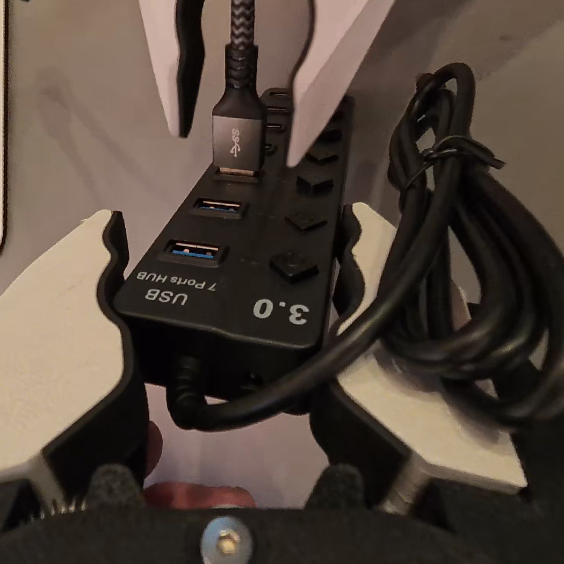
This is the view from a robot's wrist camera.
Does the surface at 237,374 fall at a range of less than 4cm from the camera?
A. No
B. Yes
A
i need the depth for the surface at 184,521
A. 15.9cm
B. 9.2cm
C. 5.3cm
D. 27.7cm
C
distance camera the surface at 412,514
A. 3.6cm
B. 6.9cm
B
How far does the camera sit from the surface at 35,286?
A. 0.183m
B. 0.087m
B
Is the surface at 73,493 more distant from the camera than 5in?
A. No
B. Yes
A
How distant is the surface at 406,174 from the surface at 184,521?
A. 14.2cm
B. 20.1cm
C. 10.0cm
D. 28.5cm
C
